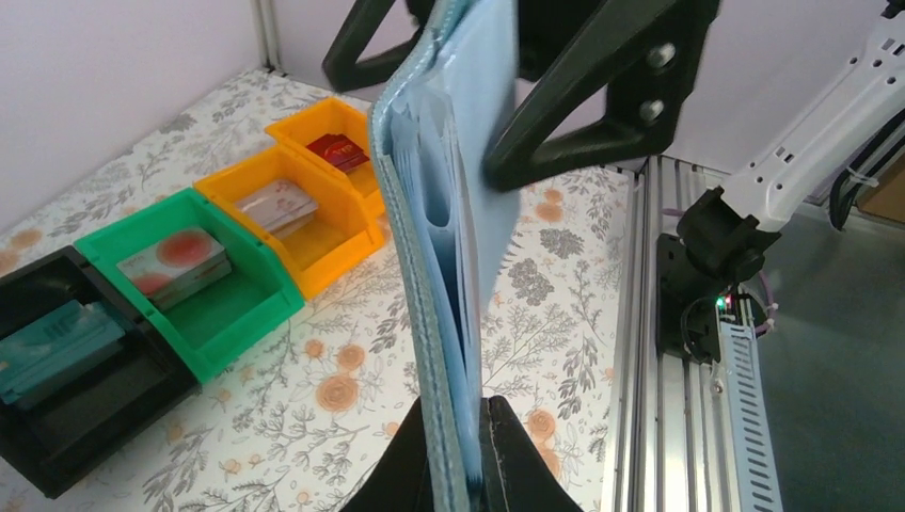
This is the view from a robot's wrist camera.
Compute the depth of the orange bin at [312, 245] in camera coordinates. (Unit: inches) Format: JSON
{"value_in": 22.3}
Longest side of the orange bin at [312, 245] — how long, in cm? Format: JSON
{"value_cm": 18.4}
